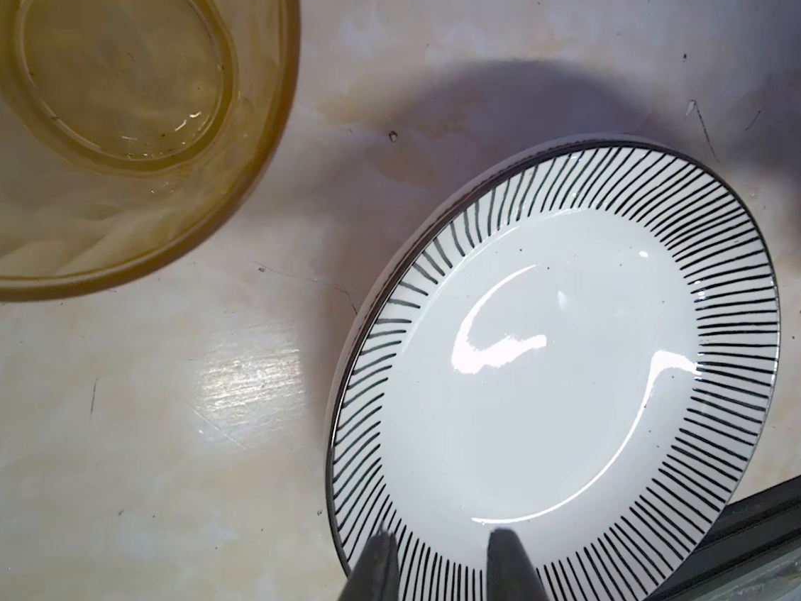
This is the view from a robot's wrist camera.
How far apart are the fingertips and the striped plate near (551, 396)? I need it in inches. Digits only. 6.0
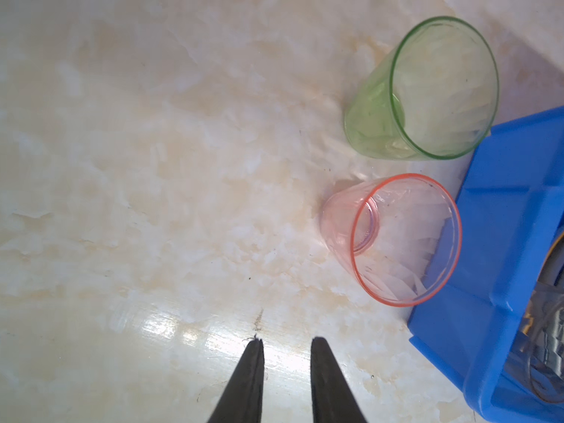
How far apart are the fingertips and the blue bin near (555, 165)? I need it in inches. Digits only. 9.2
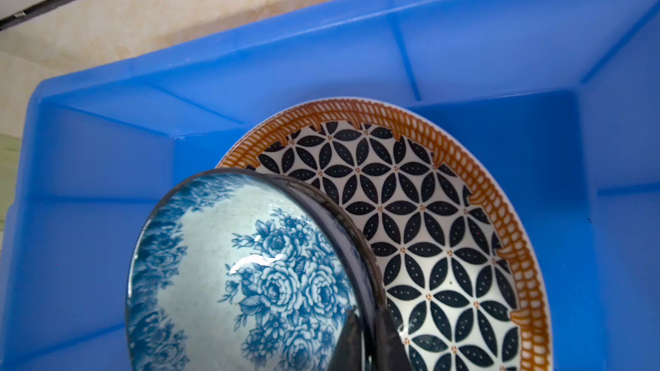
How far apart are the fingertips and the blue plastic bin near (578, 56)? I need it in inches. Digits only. 6.0
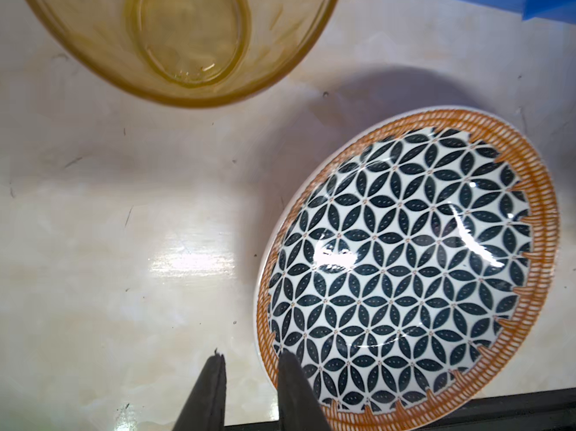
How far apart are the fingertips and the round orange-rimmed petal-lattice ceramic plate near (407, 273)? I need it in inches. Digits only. 6.5
